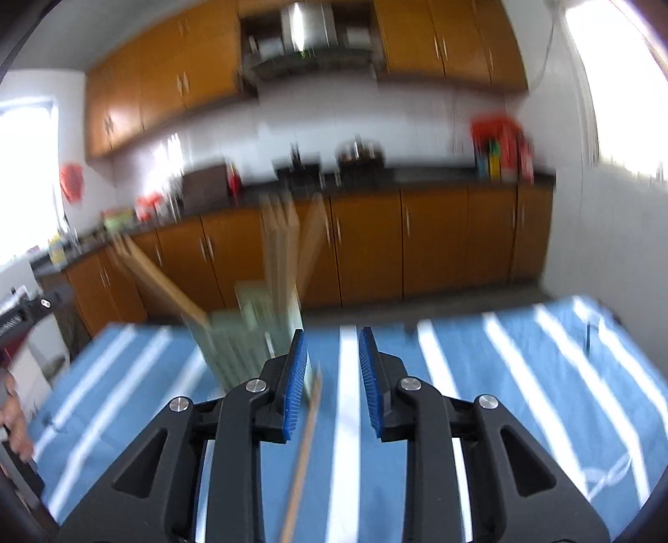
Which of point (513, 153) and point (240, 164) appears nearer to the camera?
point (513, 153)

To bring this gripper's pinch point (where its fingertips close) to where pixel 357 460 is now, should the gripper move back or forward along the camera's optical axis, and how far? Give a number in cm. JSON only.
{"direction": "forward", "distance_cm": 9.8}

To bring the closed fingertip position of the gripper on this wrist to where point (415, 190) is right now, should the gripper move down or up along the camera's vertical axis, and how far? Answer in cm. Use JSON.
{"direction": "up", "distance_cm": 46.4}

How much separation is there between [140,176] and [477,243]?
269.2cm

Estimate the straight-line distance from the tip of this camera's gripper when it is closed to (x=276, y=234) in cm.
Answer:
8.4

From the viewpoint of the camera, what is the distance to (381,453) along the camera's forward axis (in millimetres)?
231

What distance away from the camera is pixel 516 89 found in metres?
1.13

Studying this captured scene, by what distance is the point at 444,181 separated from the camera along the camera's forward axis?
124.7 centimetres

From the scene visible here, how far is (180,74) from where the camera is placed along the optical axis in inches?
43.34

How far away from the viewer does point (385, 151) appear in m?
1.69

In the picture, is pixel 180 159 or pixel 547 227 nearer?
pixel 547 227

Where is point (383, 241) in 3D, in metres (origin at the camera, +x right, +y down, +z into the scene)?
(0.267, -0.164, 1.387)

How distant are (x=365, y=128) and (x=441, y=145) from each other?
582 mm

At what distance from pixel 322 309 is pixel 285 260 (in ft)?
4.64

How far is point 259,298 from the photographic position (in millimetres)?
297

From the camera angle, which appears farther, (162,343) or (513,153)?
(513,153)

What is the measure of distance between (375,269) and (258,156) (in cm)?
117.0

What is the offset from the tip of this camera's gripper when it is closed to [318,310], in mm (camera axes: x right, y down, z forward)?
(-99, 209, 1456)

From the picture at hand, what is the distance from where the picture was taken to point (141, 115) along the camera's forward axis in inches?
47.03

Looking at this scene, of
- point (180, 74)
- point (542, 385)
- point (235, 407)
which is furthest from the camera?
point (180, 74)

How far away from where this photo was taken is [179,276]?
147.1cm

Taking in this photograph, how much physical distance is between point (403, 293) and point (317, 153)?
3.674 feet

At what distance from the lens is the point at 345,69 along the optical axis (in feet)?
4.52

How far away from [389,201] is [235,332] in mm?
1196

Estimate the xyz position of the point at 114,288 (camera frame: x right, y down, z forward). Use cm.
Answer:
(-148.6, 11.9, 126.8)

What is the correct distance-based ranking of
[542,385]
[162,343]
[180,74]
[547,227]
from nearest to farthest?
1. [542,385]
2. [162,343]
3. [180,74]
4. [547,227]

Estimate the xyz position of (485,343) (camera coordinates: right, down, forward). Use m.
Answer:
(0.252, 0.121, 0.364)
